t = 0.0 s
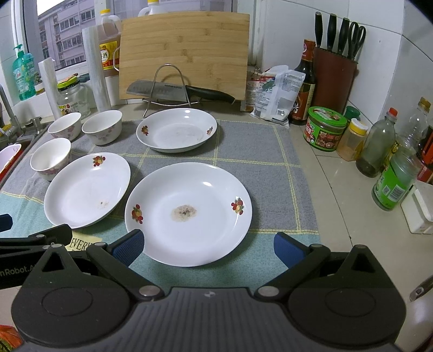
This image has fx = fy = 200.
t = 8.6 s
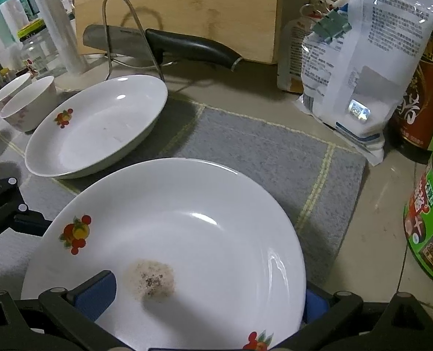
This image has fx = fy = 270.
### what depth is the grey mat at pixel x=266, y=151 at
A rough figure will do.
~24 cm.

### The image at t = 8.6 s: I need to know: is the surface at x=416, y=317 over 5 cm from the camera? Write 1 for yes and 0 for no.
1

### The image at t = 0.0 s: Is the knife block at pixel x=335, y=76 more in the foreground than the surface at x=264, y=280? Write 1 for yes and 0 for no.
0

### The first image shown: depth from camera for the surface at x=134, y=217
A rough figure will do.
~27 cm.

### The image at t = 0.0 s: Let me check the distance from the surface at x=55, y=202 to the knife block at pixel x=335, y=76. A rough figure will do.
~70 cm.

